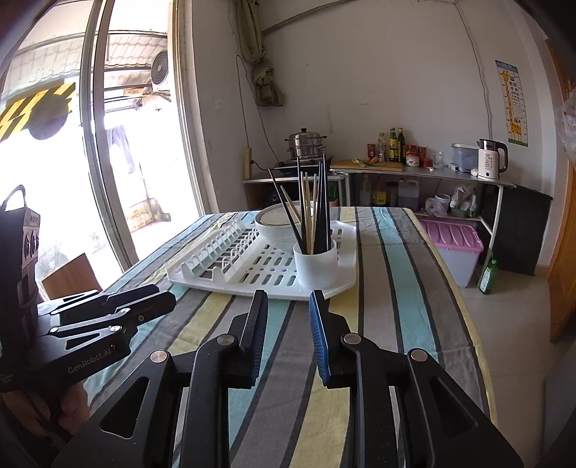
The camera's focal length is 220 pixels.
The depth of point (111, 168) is 31.2 inches.
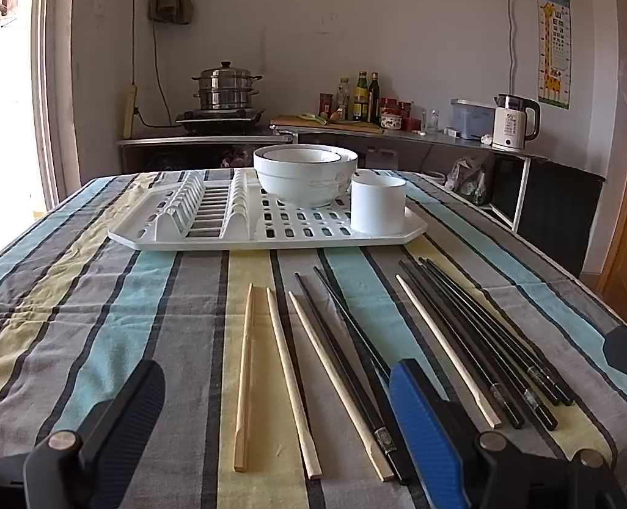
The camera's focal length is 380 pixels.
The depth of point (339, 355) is 10.0 inches.
